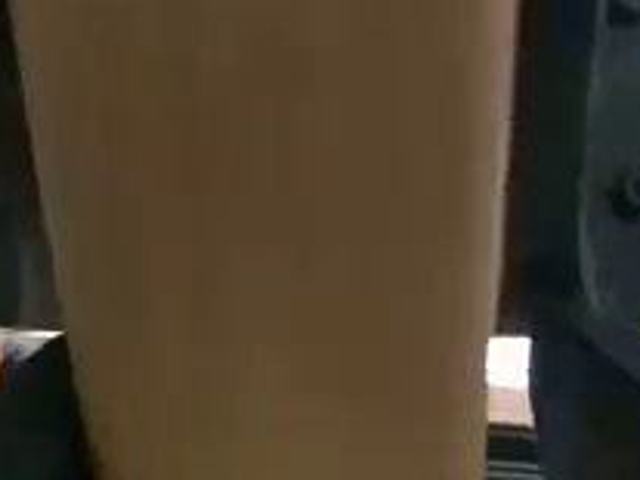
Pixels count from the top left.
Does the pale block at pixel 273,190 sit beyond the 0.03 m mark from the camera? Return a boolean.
True
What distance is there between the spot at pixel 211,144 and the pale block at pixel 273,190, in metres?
Around 0.005 m, point to point.
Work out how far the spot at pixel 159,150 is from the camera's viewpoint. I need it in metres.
The spot at pixel 159,150 sits about 0.068 m away.
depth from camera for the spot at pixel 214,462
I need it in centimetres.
The depth is 8.2 cm.
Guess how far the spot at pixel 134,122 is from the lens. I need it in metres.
Roughly 0.067 m from the viewpoint.
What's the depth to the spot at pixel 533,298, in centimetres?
I'd say 9.8 cm.
